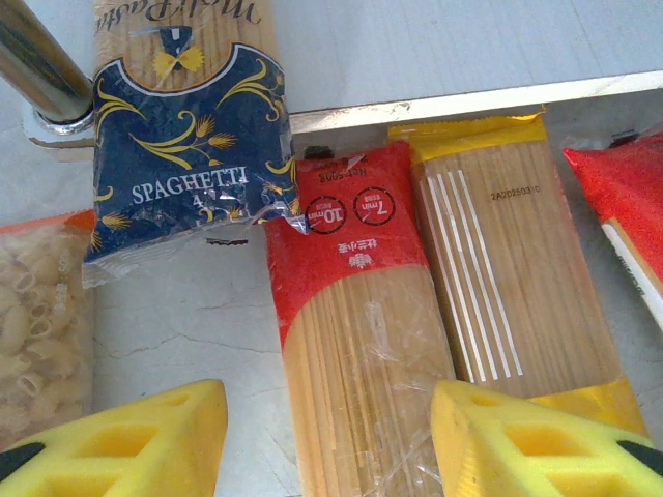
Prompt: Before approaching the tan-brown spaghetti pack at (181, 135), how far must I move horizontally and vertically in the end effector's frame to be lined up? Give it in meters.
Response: left: 0.051 / up: 0.046

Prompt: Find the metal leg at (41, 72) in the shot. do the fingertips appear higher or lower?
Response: lower

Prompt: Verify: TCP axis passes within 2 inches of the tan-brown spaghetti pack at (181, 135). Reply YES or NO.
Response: NO

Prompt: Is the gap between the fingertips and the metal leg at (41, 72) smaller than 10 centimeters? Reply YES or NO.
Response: NO

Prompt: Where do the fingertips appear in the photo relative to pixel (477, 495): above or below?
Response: above

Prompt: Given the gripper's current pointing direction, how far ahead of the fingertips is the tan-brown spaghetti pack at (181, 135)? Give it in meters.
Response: 0.078

